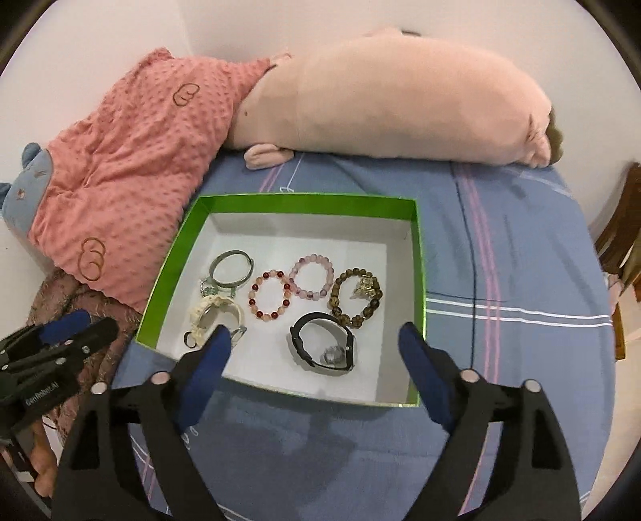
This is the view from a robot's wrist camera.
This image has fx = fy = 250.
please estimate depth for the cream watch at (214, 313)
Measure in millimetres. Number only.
275
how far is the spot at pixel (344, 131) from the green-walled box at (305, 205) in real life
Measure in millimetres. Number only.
165
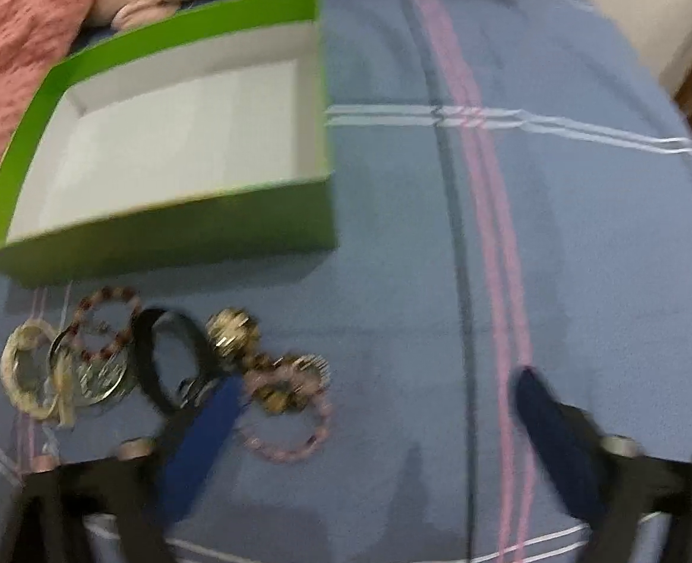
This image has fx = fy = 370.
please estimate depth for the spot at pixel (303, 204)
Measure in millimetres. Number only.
176
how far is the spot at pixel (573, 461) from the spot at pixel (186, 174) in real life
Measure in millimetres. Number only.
281
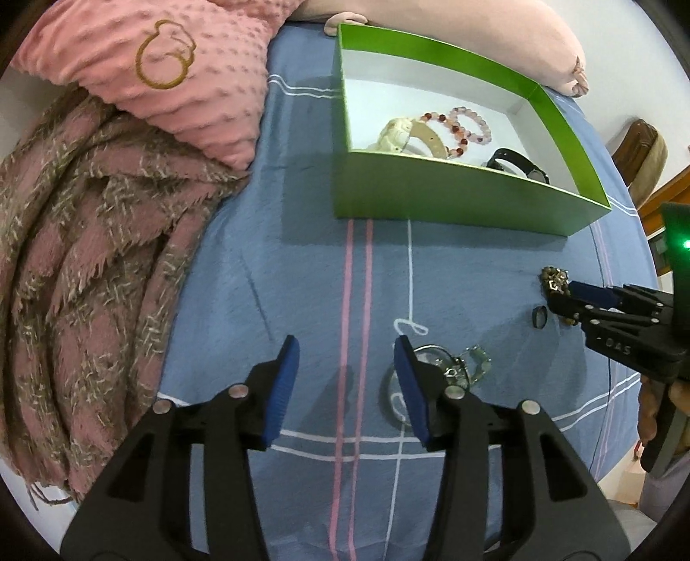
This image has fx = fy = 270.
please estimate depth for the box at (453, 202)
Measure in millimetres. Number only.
172
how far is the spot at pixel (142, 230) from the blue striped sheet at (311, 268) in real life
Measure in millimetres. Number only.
116
